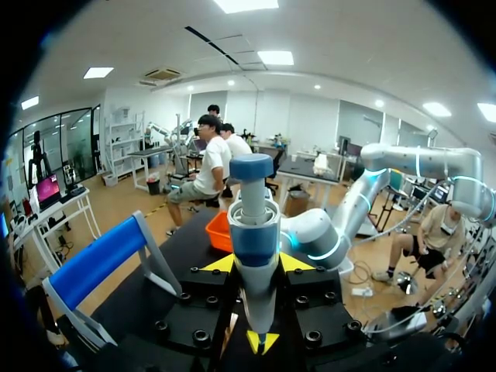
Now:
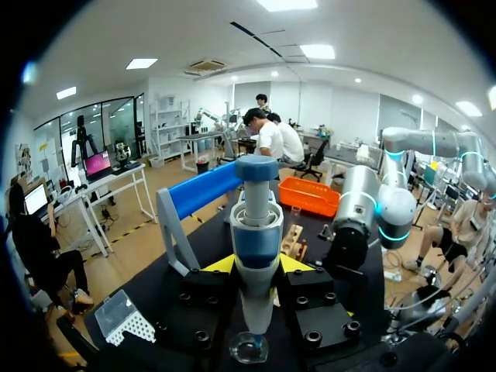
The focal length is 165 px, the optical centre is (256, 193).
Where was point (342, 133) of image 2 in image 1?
[300, 142]
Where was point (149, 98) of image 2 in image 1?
[104, 110]
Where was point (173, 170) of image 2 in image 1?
[127, 188]
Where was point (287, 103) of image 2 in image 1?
[244, 113]
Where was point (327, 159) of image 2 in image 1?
[281, 173]
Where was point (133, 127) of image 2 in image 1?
[90, 141]
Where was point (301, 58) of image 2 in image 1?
[258, 65]
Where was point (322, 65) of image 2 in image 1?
[279, 72]
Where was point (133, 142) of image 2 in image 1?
[90, 157]
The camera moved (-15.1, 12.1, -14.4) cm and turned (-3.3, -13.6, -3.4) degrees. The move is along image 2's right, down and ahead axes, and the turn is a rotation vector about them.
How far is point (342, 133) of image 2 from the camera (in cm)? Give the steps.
Match in image 1: (300, 142)
Lens distortion: too large to triangulate
Depth: about 433.2 cm
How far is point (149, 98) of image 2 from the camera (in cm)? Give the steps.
Match in image 1: (104, 110)
Lens distortion: too large to triangulate
Depth: about 324.0 cm
